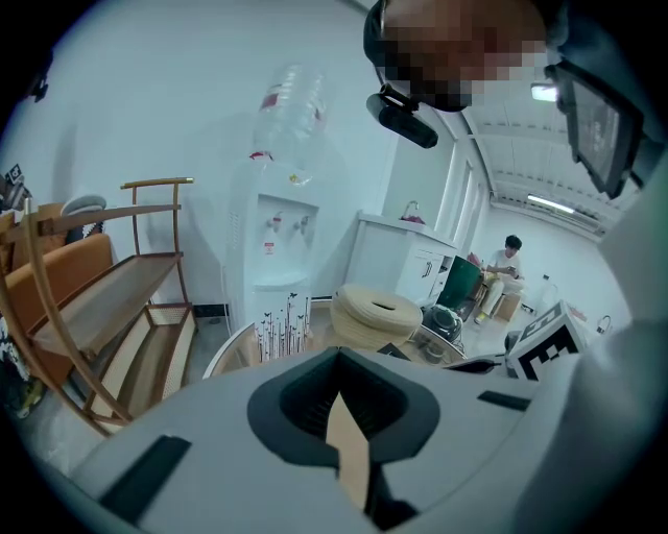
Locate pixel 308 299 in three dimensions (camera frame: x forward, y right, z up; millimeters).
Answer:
(253, -45, -53)

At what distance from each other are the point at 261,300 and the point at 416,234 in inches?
33.21

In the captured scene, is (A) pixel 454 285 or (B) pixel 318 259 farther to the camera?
(A) pixel 454 285

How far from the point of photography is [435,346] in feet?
1.360

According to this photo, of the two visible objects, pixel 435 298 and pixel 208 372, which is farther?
pixel 435 298

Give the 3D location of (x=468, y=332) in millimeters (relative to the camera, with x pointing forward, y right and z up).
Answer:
(1292, 1375, -676)

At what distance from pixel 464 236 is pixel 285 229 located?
362.1cm

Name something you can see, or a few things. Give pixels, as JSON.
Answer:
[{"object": "wooden bench", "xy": [93, 302]}]

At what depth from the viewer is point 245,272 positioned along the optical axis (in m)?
0.460

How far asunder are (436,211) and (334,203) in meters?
1.761

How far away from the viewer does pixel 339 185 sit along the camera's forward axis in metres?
0.969

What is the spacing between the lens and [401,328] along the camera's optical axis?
12.16 inches

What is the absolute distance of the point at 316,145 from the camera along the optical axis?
79.9 cm

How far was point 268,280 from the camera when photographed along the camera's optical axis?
540 mm

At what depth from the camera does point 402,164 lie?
4.072 feet

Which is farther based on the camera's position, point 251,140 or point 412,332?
point 251,140

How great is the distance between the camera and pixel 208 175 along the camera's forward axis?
1.928ft

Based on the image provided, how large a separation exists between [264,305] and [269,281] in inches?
13.57
